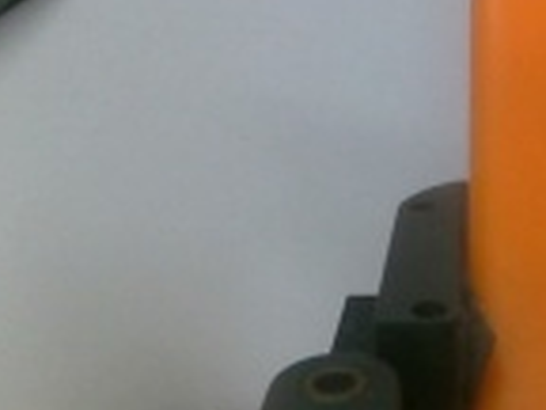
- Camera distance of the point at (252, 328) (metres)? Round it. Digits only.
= 0.19
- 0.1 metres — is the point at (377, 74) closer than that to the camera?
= no
